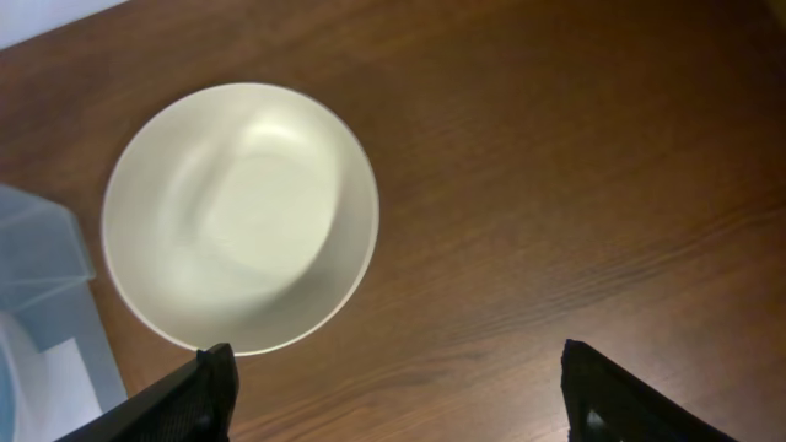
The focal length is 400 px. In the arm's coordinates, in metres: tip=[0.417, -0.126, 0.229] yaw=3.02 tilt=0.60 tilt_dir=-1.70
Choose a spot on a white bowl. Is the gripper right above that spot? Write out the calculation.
White bowl: pixel (241, 219)
Going straight down, the gripper lands at: (389, 309)
Offset right in the picture ≈ -0.127 m
Offset up in the picture ≈ 0.075 m
Picture right, in the arm's axes = (cos(yaw), sin(yaw)) = (cos(3.02), sin(3.02)) = (-0.993, 0.121)
Picture up, in the arm's axes = (-sin(yaw), cos(yaw)) = (-0.121, -0.993)
Move = offset right * picture right + offset up * picture up = -0.127 * (-0.993, 0.121) + 0.075 * (-0.121, -0.993) = (0.117, -0.090) m
Target = tip + move = (0.417, -0.126) + (0.117, -0.090) = (0.534, -0.216) m
Distance to move = sqrt(0.117^2 + (-0.090)^2) = 0.148 m
Lined up (within 0.02 m)? 0.148 >= 0.02, so no
